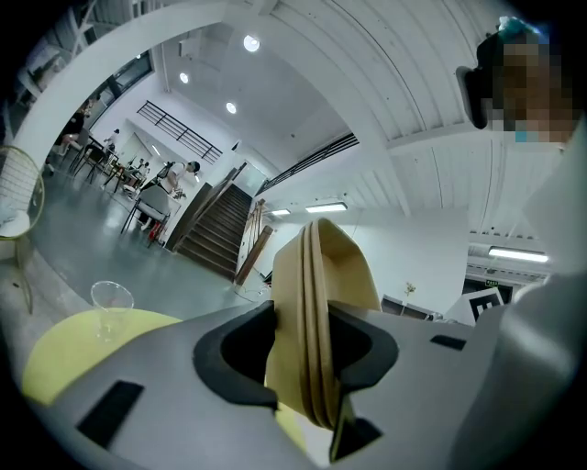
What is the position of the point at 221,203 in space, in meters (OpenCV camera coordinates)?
(-2.267, -0.981, 4.036)

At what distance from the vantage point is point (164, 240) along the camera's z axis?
1712 millimetres

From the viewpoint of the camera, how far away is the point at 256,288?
275.8 cm

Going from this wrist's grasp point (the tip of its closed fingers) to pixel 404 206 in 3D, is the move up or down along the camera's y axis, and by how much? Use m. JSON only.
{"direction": "up", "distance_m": 0.485}

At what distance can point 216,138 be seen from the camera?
5086 millimetres

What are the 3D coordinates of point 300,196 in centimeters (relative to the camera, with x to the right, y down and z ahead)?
(18.8, -101.4, 366.3)

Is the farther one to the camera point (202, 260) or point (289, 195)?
point (289, 195)

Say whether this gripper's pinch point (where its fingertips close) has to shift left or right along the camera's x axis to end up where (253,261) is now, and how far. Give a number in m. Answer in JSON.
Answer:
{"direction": "left", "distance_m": 0.762}

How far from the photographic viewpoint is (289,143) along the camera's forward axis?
5541 mm

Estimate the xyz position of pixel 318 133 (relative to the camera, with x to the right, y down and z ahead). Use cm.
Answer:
(95.6, -381.6, 452.6)

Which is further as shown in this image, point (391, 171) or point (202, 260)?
point (202, 260)

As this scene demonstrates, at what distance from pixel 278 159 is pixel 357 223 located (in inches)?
223.07

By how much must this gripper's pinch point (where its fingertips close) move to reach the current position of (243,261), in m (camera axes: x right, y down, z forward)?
(-1.104, 0.536, 2.808)

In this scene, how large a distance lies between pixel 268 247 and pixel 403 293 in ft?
14.85

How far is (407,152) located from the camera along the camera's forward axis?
3.672ft

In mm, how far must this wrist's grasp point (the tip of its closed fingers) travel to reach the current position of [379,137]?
1753

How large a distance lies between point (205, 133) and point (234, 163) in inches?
131.35

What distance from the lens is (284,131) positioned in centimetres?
501.5

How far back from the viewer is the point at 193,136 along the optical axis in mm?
4446

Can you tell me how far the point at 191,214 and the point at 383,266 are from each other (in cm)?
313.1

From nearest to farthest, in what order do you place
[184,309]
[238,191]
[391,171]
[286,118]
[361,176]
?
[184,309] < [391,171] < [361,176] < [286,118] < [238,191]

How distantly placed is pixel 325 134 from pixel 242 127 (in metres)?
3.83

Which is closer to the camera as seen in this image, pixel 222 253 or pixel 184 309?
pixel 184 309

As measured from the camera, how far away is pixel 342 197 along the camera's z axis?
9.202 ft

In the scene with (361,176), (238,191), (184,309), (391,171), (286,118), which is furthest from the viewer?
(238,191)

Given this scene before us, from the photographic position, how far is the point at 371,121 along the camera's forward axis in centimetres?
107.5

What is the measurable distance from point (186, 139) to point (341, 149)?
20.485ft
